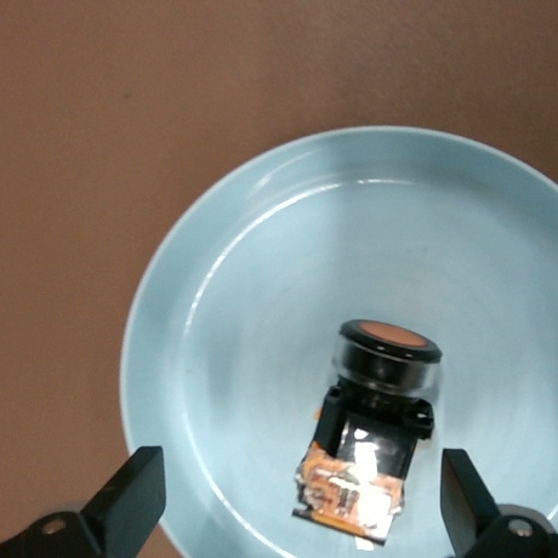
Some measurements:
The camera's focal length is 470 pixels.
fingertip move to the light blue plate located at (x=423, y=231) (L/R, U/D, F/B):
right 43 mm / up 85 mm / forward 9 mm
